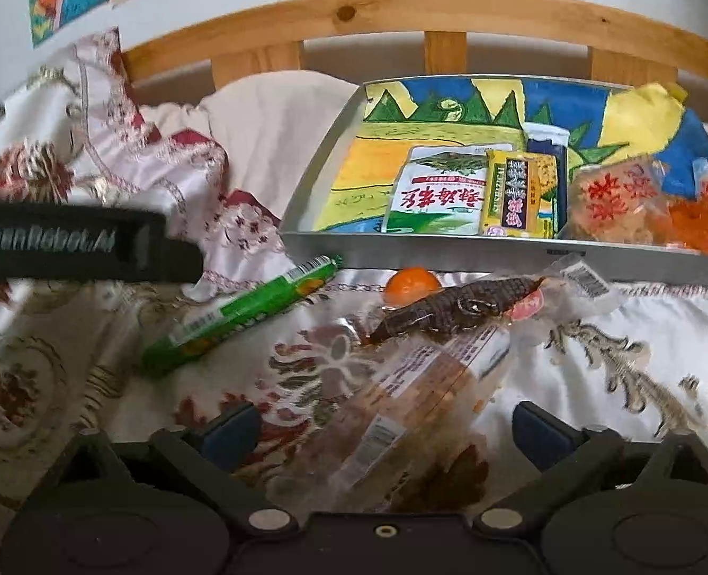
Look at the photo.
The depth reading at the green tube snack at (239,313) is 9.0 in.
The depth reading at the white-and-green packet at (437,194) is 10.9 in.
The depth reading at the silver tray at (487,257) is 8.7 in.
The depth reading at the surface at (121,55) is 15.4 in.
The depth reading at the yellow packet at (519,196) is 9.6 in.
